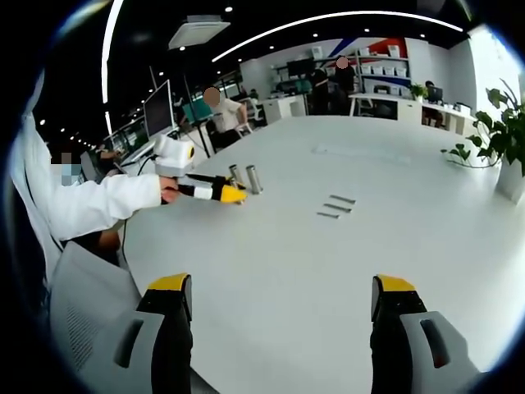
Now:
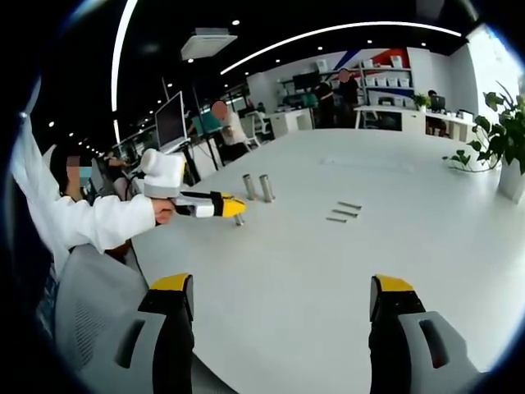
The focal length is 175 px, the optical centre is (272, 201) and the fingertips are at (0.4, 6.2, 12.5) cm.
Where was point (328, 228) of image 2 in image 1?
[321, 222]
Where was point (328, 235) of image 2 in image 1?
[321, 230]
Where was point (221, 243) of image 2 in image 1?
[212, 233]
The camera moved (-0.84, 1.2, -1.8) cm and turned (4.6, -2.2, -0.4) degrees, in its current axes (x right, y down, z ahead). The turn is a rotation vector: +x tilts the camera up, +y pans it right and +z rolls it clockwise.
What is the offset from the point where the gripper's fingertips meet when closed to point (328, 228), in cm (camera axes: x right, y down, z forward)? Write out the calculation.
Match in image 1: (321, 222)
Lens distortion: small
Corrected for the turn = (321, 222) rotated by (-4.6, 2.2, 0.4) degrees = (329, 237)
Disparity in y = 237 − 228 = 9 px, too small to triangulate
Estimated depth ≈ 29.1 cm
Right of the camera ≈ 9.8 cm
Down from the camera ≈ 4.7 cm
From the fingertips = (right, down, depth) − fingertips = (9.8, 4.7, 29.1) − (0.4, 6.2, 12.5) = (9.4, -1.5, 16.6) cm
Would the fingertips close on that exact spot? no
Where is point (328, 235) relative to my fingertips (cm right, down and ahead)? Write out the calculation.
Match in image 1: (321, 230)
Lens distortion: too large to triangulate
Estimated depth ≈ 27.6 cm
Right of the camera ≈ 9.3 cm
Down from the camera ≈ 5.6 cm
From the fingertips = (right, down, depth) − fingertips = (9.3, 5.6, 27.6) − (0.4, 6.2, 12.5) = (8.9, -0.6, 15.1) cm
Would the fingertips close on that exact spot? no
